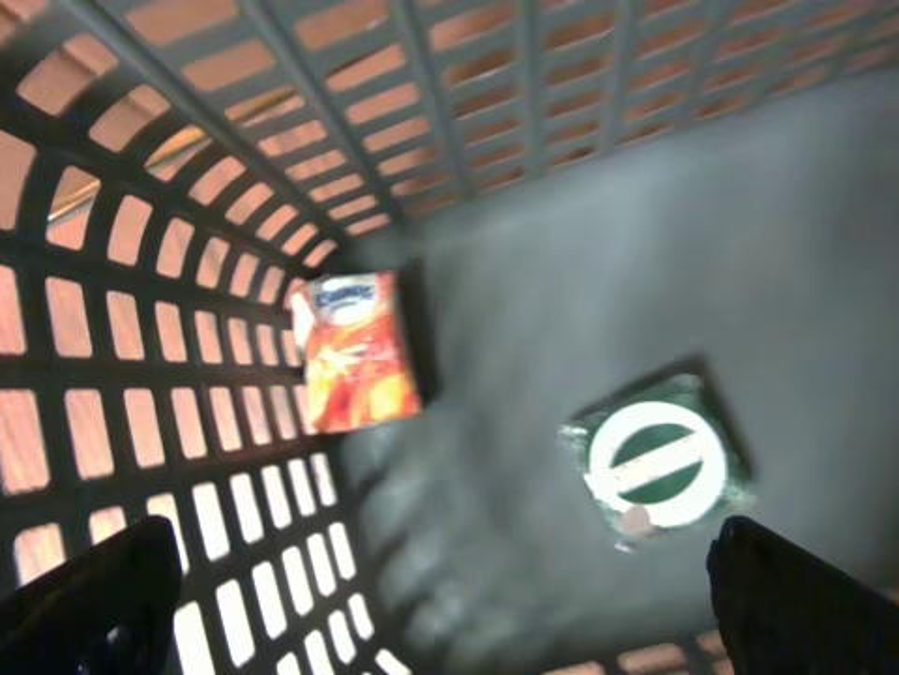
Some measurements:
In the camera image, the red-orange pack is absent from which side of the white circle: left or right?

right

Seen from the camera, does reaching the white circle from its right put the hand between the red-orange pack and the white circle?

no

